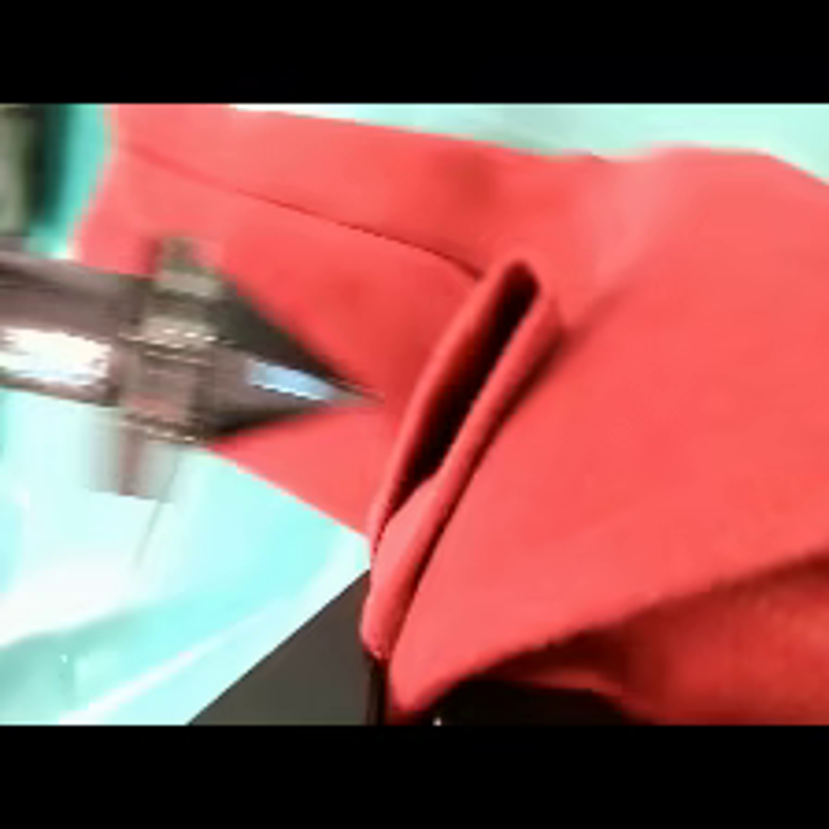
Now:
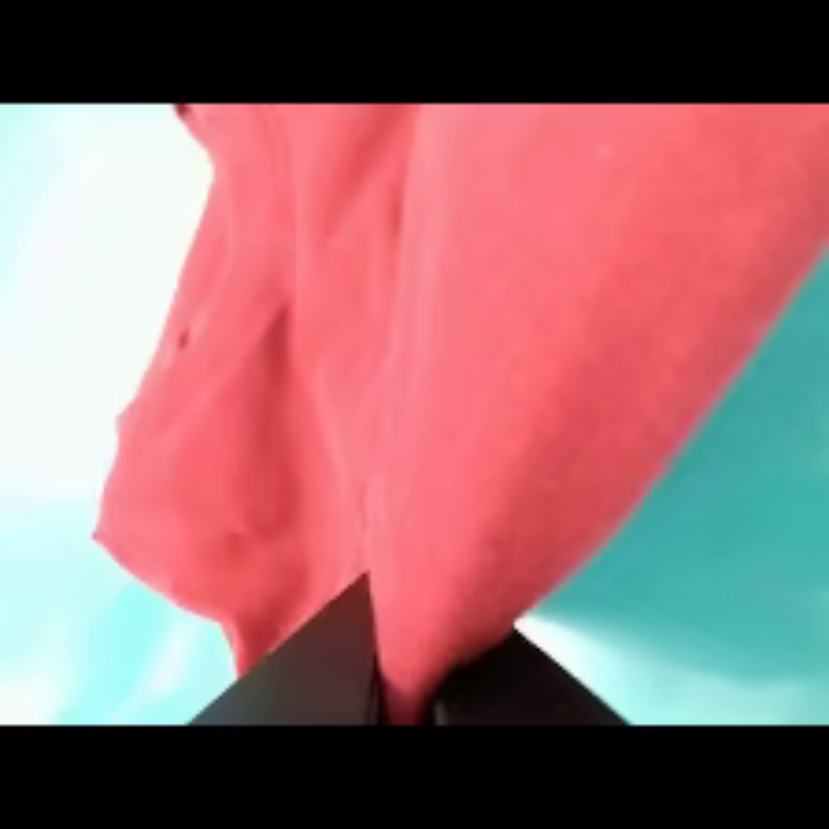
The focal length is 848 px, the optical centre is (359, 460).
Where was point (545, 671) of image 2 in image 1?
on the gripper
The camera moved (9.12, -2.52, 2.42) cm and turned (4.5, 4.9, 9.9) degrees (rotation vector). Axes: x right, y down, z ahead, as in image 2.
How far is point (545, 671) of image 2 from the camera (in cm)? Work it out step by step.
Same point in image 1: it moves with the camera, so can't triangulate
Depth ~ 11.4 cm
